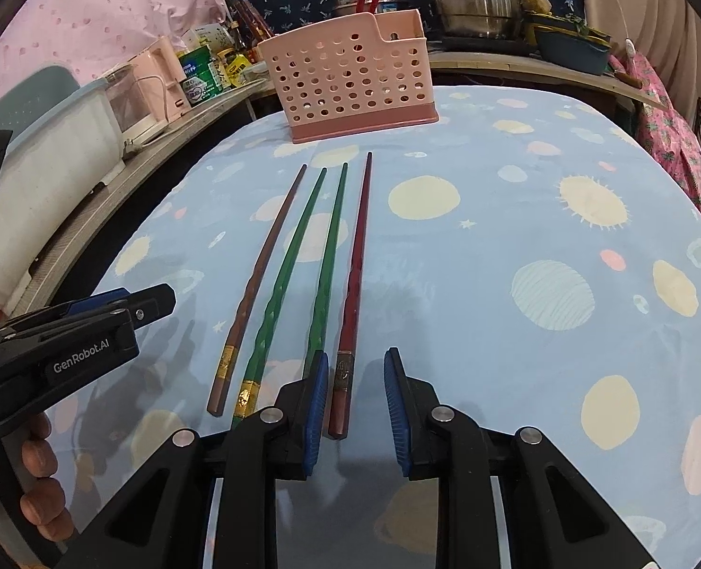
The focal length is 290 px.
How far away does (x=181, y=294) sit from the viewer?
0.20 metres

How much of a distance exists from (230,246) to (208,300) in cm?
5.3

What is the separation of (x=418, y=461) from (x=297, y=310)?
114mm

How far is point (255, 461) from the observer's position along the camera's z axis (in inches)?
2.28

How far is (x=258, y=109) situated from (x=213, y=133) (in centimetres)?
24.4

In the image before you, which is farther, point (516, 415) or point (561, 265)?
point (561, 265)

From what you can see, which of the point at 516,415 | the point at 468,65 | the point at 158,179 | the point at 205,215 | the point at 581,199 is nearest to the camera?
the point at 516,415

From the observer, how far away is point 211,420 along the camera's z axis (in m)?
0.13

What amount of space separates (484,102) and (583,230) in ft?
0.93

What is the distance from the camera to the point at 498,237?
0.16 metres

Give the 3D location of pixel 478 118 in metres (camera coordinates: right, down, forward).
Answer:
(0.150, -0.196, 0.282)

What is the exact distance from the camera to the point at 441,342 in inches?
5.08

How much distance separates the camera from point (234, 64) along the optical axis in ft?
2.50

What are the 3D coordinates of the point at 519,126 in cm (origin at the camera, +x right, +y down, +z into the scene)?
(18.8, -17.9, 25.5)

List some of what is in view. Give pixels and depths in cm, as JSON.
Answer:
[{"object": "planet-print cloth", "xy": [520, 197], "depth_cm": 17.8}, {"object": "pink holder", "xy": [354, 79], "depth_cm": 26.5}]

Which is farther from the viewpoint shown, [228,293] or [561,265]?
[228,293]

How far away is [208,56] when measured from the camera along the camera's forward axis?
605 mm

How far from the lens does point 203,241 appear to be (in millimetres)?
238
